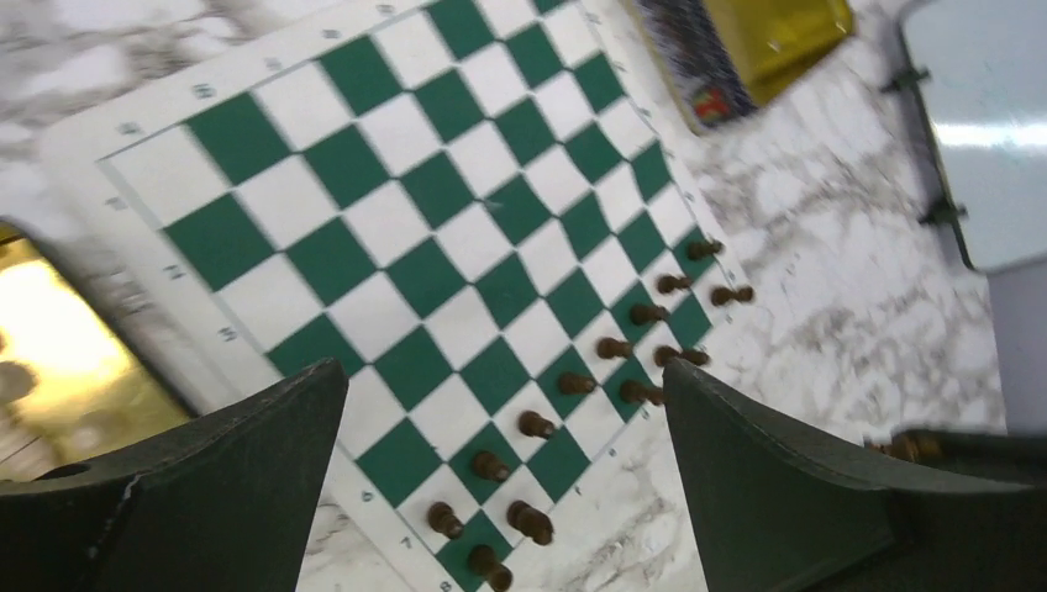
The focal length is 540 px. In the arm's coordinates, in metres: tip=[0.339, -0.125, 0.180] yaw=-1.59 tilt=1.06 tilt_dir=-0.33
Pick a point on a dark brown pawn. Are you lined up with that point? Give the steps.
Dark brown pawn: at (529, 521)
Where the gripper would land if it went straight down: (368, 364)
Error right in the picture ≈ 0.090 m
Error up in the picture ≈ -0.090 m
Picture right, in the arm's axes = (cos(yaw), sin(yaw)) = (cos(-1.59), sin(-1.59)) = (-0.019, -1.000)
Picture up, in the arm's axes = (-sin(yaw), cos(yaw)) = (1.000, -0.019)
Move = error right * picture right + error up * picture up = 0.090 * (-0.019, -1.000) + (-0.090) * (1.000, -0.019) = (-0.092, -0.088) m
Target = tip + move = (0.339, -0.125) + (-0.092, -0.088) = (0.247, -0.213) m
Length of the move = sqrt((-0.092)^2 + (-0.088)^2) = 0.127 m
Lined up (within 0.02 m)? 0.127 >= 0.02, so no
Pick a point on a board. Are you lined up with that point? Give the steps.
Board: at (390, 196)
Where the gripper would land if it went straight down: (368, 364)
Error right in the picture ≈ 0.008 m
Error up in the picture ≈ 0.094 m
Picture right, in the arm's axes = (cos(yaw), sin(yaw)) = (cos(-1.59), sin(-1.59)) = (-0.019, -1.000)
Picture up, in the arm's axes = (-sin(yaw), cos(yaw)) = (1.000, -0.019)
Move = error right * picture right + error up * picture up = 0.008 * (-0.019, -1.000) + 0.094 * (1.000, -0.019) = (0.094, -0.010) m
Target = tip + move = (0.339, -0.125) + (0.094, -0.010) = (0.433, -0.135) m
Length of the move = sqrt(0.094^2 + (-0.010)^2) = 0.095 m
Lined up (within 0.02 m)? 0.095 >= 0.02, so no
